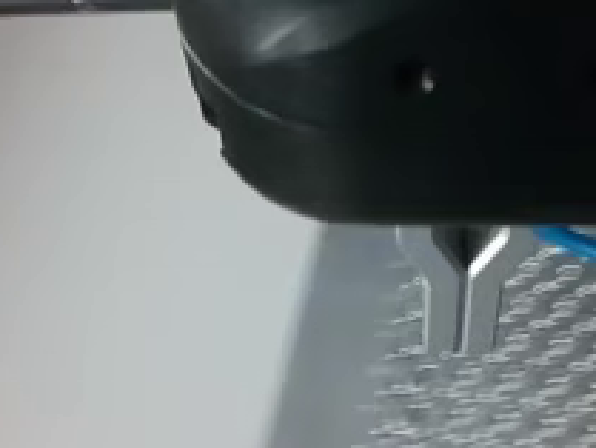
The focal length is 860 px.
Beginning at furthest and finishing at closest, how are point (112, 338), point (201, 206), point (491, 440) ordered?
1. point (201, 206)
2. point (112, 338)
3. point (491, 440)

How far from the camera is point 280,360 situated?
1.420 feet

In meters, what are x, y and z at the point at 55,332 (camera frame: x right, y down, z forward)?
(-0.133, 0.060, 0.493)

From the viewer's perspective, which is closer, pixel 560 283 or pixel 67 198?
pixel 560 283

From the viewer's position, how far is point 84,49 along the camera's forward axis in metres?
0.63

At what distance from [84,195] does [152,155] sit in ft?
0.16

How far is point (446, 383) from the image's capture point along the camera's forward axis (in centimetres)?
39.1

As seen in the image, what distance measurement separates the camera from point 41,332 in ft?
1.63

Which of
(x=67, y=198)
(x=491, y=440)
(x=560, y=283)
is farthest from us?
(x=67, y=198)

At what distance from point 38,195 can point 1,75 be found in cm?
12.3

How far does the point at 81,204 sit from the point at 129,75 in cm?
10.1

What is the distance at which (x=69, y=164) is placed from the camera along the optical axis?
0.57 metres

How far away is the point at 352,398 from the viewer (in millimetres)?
404

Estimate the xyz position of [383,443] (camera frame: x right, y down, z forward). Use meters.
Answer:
(0.038, 0.100, 0.385)

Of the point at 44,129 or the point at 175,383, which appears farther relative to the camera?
the point at 44,129

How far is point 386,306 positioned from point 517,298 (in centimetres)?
6.5

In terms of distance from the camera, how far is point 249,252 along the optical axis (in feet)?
1.59

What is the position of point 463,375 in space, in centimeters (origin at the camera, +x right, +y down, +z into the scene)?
(7.6, 7.0, 39.1)

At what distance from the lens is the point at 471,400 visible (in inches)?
15.05

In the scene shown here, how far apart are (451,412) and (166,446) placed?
0.14 metres

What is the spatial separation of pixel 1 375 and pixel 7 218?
0.12 metres

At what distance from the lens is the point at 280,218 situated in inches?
19.61

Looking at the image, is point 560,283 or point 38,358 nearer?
point 560,283
